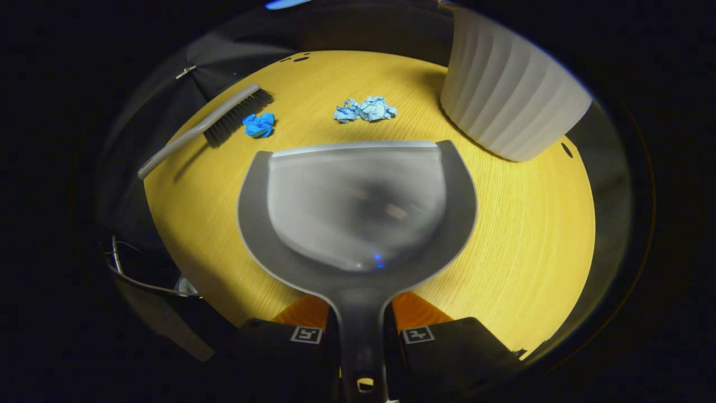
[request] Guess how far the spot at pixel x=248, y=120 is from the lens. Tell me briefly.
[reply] 0.186m.
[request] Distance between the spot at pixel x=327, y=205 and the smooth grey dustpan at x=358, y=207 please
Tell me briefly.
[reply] Approximately 0.028m.
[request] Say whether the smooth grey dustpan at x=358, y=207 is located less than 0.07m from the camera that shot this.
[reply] no
